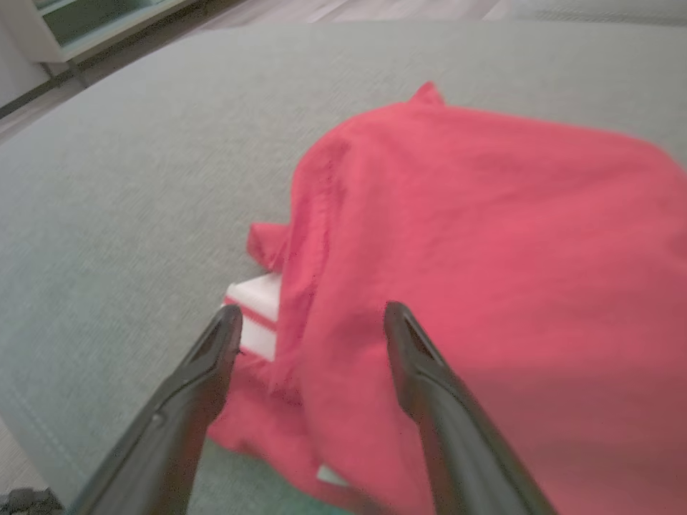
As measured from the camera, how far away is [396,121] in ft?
0.493

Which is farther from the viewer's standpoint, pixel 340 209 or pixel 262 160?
pixel 262 160

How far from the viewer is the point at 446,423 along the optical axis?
6.8 cm

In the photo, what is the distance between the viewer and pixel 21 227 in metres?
0.234

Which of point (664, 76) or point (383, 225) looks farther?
point (664, 76)

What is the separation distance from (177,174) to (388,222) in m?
0.164

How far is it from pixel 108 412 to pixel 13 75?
2.271 m

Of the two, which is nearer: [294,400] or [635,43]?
[294,400]

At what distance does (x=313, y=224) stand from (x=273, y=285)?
27 millimetres

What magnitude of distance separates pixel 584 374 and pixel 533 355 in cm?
1.1

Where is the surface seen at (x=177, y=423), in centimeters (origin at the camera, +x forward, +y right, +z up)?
(6.2, -3.2, -3.2)

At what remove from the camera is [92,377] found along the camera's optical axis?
15.1cm

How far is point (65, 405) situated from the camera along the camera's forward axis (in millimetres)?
146

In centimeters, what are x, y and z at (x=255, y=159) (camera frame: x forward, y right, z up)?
(21.6, -5.4, 6.0)

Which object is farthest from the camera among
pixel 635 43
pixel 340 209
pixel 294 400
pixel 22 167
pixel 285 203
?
pixel 22 167

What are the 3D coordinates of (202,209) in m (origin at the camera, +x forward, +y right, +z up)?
(0.197, -0.080, 0.027)

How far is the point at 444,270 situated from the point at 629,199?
0.178 ft

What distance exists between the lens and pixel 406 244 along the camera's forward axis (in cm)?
12.1

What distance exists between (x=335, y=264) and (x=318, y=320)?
2.0cm

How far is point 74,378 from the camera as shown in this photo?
0.153 meters

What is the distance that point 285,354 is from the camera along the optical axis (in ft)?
0.358

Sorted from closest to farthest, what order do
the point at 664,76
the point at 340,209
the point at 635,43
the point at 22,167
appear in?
the point at 340,209 < the point at 664,76 < the point at 635,43 < the point at 22,167

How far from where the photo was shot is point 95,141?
0.933ft
